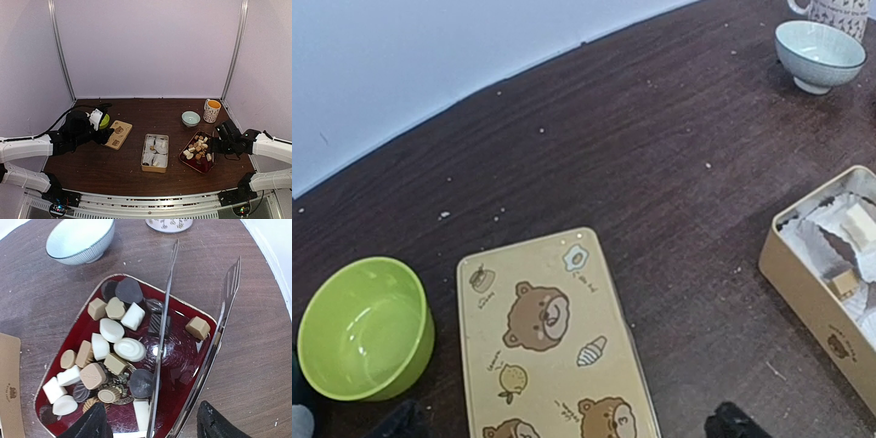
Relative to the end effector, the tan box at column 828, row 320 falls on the right.
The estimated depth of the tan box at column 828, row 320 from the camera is 0.22 metres.
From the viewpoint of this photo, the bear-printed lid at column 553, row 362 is 0.26 metres away.
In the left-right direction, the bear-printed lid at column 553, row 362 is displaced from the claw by 0.01 metres left.
